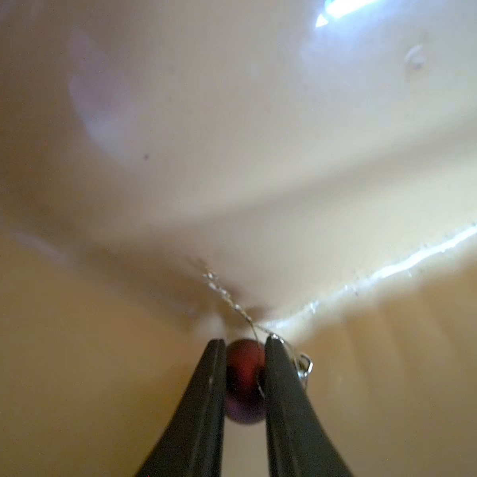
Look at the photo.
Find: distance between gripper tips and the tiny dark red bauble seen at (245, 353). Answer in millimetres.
19mm

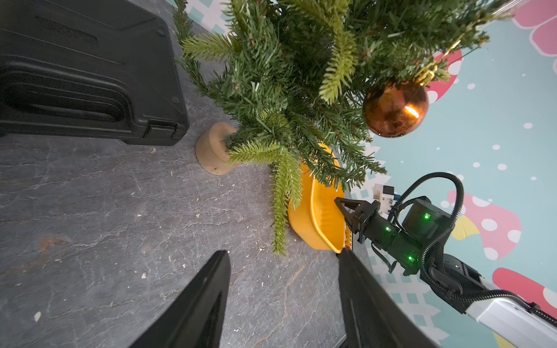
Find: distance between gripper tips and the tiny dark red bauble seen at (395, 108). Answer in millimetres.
139mm

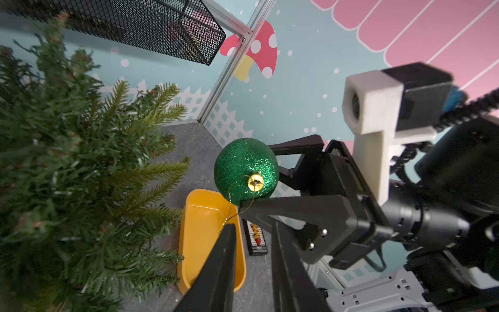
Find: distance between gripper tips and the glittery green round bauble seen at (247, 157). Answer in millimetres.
60mm

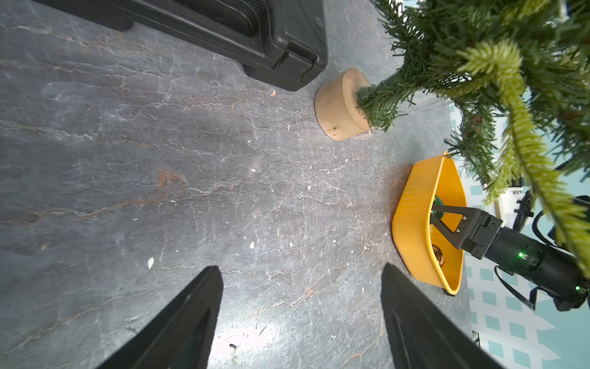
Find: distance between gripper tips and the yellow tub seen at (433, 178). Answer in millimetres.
391mm

